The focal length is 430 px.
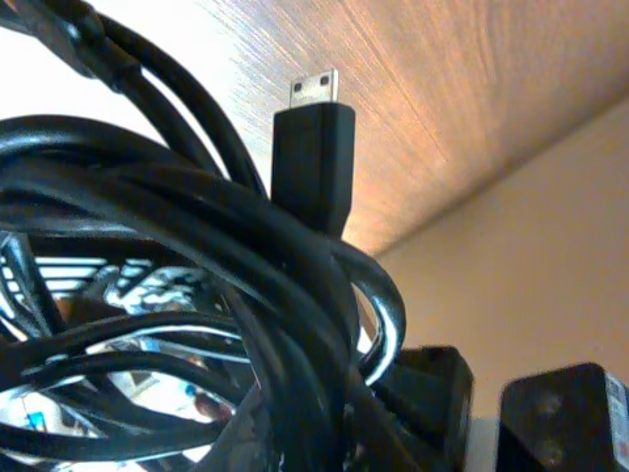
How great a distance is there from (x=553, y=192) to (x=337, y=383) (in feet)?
2.902

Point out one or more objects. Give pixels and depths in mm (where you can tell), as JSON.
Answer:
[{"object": "cables", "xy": [160, 262]}, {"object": "metal-tipped plug", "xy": [316, 131], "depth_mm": 98}]

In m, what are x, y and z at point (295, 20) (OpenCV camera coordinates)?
(-0.011, -0.122, 0.241)

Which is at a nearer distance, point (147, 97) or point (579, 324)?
point (147, 97)

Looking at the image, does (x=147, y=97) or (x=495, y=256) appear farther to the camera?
(x=495, y=256)

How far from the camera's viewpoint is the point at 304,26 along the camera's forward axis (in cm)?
24.8

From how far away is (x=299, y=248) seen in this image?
0.078 metres

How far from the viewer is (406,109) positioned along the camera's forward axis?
0.395 metres

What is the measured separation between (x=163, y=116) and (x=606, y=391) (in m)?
0.156

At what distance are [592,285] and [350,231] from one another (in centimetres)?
48.0

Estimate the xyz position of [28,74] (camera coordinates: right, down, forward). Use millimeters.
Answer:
(-131, -74, 194)

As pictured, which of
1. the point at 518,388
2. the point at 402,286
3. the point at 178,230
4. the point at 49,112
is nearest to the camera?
the point at 178,230

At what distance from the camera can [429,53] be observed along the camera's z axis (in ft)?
1.076

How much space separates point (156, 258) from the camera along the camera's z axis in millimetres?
378

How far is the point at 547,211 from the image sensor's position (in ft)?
2.701

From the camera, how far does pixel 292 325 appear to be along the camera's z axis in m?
0.076

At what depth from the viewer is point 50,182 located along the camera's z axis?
0.076 meters

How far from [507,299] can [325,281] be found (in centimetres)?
85.3
